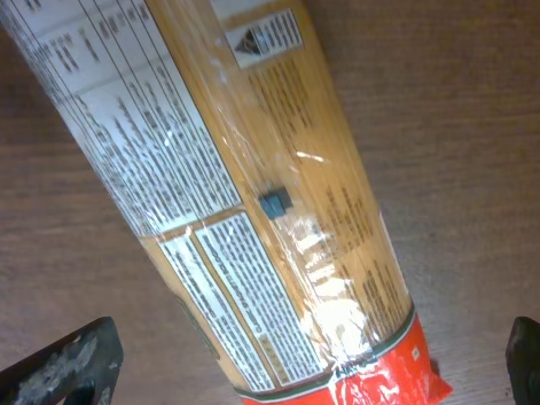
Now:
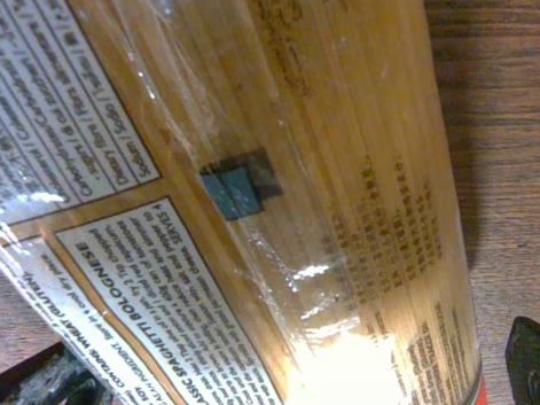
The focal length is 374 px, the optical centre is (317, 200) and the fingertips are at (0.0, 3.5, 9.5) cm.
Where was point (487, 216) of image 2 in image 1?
[406, 217]
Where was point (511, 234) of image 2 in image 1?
[423, 228]
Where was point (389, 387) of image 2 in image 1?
[355, 309]
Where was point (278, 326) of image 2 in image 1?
[294, 273]
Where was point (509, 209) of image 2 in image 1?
[418, 212]
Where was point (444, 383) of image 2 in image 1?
[386, 309]
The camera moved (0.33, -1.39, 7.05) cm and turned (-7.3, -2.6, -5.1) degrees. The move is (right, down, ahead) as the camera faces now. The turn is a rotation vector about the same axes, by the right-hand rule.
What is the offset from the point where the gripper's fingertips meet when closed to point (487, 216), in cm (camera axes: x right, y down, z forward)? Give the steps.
Match in image 1: (406, 217)
Lens distortion: small
Corrected for the turn = (406, 217) rotated by (7.3, 2.6, 5.1) degrees = (424, 178)
Disparity in x = 424 − 487 = -63 px
Pixels from centre = 424 − 317 = 107 px
Depth = (focal length × move right − pixels from centre × move ahead) / disparity = (374 × 0.33 − 107 × 7.05) / (-63) = (123.42 − 754.35) / (-63) = -630.93 / (-63) = 10.0 cm
Right of the camera = (x − centre x) × depth / focal length = (487 − 317) × 10.0 / 374 = 4.5 cm
Down from the camera = (y − centre y) × depth / focal length = (216 − 200) × 10.0 / 374 = 0.4 cm
Offset = (right, down, depth) − fingertips = (4.5, 0.4, 10.0) − (0.0, 3.5, 9.5) = (4.5, -3.1, 0.5) cm
Would closing now pinch that exact spot? no
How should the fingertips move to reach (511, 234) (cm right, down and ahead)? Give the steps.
Match in image 1: (423, 228)
Lens distortion: small
Corrected for the turn = (423, 228) rotated by (7.3, 2.6, 5.1) degrees = (440, 191)
Disparity in x = 440 − 511 = -71 px
Pixels from centre = 440 − 317 = 123 px
Depth = (focal length × move right − pixels from centre × move ahead) / disparity = (374 × 0.33 − 123 × 7.05) / (-71) = (123.42 − 867.15) / (-71) = -743.73 / (-71) = 10.5 cm
Right of the camera = (x − centre x) × depth / focal length = (511 − 317) × 10.5 / 374 = 5.4 cm
Down from the camera = (y − centre y) × depth / focal length = (234 − 200) × 10.5 / 374 = 1.0 cm
Offset = (right, down, depth) − fingertips = (5.4, 1.0, 10.5) − (0.0, 3.5, 9.5) = (5.4, -2.5, 1.0) cm
Would closing now pinch that exact spot? no
